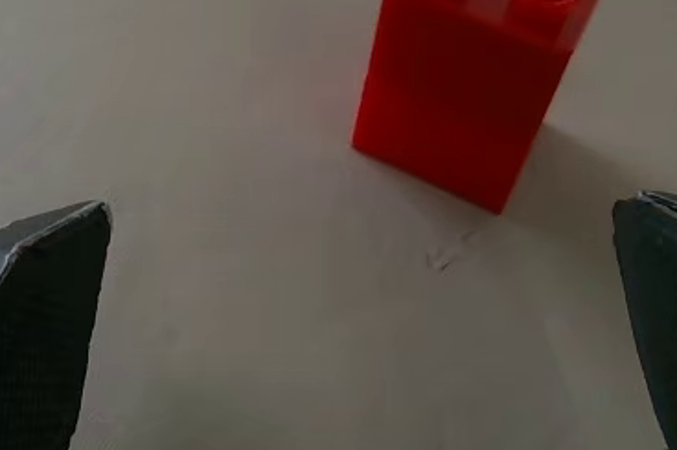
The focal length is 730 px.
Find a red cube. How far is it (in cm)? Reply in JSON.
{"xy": [479, 56], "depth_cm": 12.7}
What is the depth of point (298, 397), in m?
0.11
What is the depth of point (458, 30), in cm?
12.6
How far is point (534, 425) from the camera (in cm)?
11.0
